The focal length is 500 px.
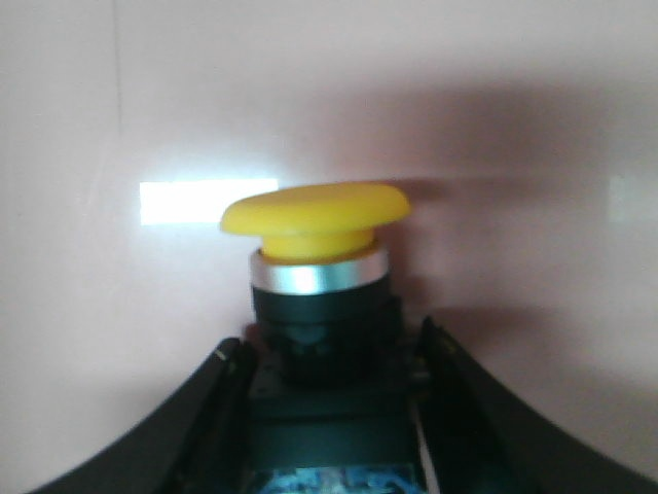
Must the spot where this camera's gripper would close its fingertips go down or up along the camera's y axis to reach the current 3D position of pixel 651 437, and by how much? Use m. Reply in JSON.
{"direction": "down", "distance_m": 0.019}

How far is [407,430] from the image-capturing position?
8.9 cm

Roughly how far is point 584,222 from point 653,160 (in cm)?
2.1

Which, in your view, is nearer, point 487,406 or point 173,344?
point 487,406

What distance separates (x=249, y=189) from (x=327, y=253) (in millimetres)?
43

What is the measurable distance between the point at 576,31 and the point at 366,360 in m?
0.088

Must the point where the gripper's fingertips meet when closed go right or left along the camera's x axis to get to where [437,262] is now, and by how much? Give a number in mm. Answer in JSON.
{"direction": "right", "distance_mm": 25}

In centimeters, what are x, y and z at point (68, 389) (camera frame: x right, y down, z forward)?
(-6.8, 4.1, 13.5)

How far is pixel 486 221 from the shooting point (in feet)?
0.402

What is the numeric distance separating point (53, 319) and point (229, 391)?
0.069 meters

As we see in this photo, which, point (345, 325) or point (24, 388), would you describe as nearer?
point (345, 325)

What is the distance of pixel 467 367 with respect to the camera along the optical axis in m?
0.091

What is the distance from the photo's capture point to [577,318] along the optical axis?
124mm

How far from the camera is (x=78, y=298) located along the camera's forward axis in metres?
0.131

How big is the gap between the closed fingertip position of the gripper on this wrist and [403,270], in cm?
3.0

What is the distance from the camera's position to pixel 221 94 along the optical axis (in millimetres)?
122

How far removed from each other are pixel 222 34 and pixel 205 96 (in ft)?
0.049

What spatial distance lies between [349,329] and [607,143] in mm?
78

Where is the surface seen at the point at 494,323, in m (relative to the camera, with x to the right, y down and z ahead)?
(0.042, 0.022, 0.126)

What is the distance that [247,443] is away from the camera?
0.082 meters

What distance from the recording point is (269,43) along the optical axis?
0.120 meters

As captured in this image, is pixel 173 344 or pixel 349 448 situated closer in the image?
pixel 349 448

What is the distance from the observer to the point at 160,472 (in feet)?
0.216

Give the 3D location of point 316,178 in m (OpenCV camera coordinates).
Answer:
(-0.002, -0.014, 0.124)

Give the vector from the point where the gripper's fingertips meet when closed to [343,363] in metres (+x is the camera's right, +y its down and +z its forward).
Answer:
(0.000, -0.009, -0.026)
